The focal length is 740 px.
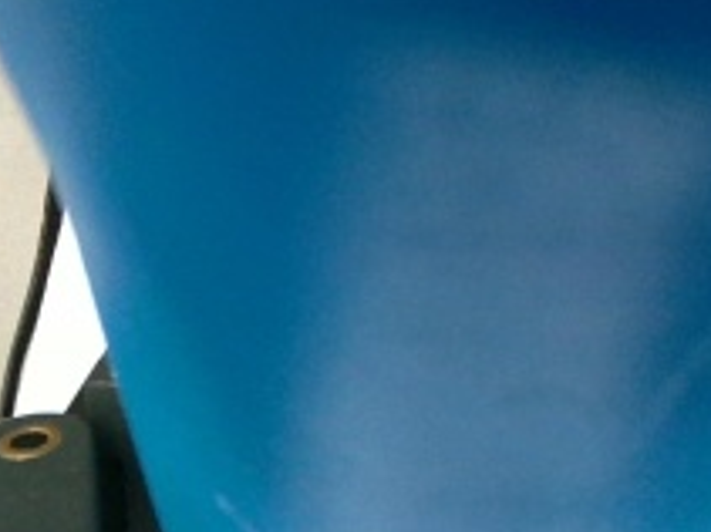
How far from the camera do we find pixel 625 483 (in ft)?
0.18

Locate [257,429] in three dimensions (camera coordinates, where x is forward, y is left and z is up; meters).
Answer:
(0.057, 0.008, -0.013)

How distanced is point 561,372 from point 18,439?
58 mm

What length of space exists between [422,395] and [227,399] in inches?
0.61

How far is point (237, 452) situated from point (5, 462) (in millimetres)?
29

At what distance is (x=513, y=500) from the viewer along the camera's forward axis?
0.188 ft

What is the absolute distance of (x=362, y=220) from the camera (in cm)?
4.4

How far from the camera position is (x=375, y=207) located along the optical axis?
1.70 inches

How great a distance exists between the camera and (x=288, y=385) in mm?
53

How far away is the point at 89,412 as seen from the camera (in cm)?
8.4

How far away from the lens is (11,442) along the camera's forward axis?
0.08 metres

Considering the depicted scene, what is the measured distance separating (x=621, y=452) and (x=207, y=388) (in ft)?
0.10

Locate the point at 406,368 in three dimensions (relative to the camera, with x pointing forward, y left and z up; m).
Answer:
(0.050, -0.003, -0.007)

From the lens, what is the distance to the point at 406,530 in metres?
0.06

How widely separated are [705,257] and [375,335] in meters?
0.02

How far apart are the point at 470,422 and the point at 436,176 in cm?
1.9

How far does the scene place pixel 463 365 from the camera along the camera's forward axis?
0.05 m

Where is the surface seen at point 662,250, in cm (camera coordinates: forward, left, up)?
(4.4, -1.8, 0.1)
